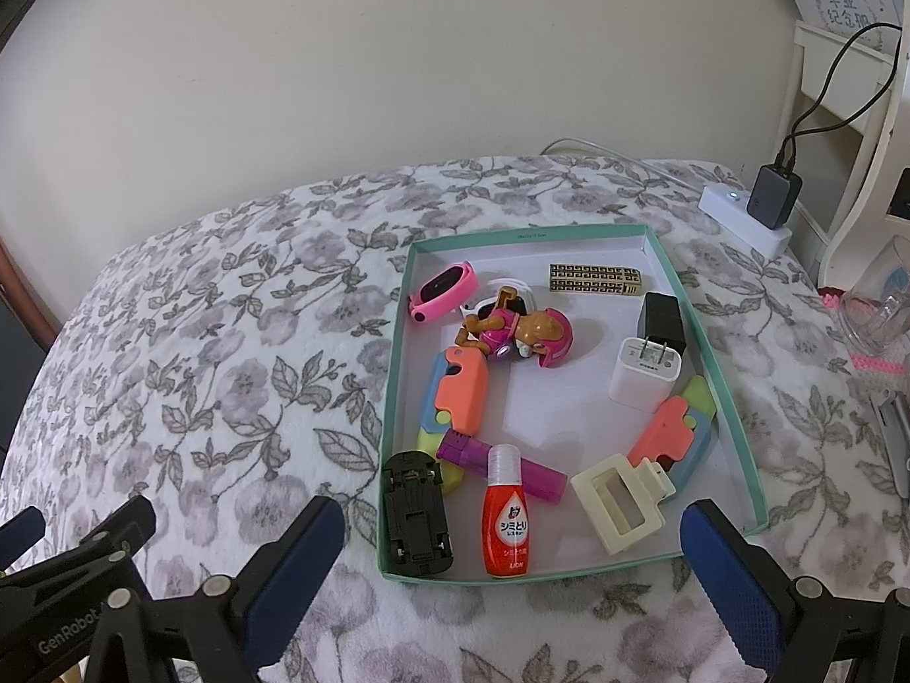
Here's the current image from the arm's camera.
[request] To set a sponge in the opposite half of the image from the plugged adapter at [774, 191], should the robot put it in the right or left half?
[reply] left
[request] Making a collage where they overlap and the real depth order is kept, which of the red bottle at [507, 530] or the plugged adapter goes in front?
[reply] the red bottle
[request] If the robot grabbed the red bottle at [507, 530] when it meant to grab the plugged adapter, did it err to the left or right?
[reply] left
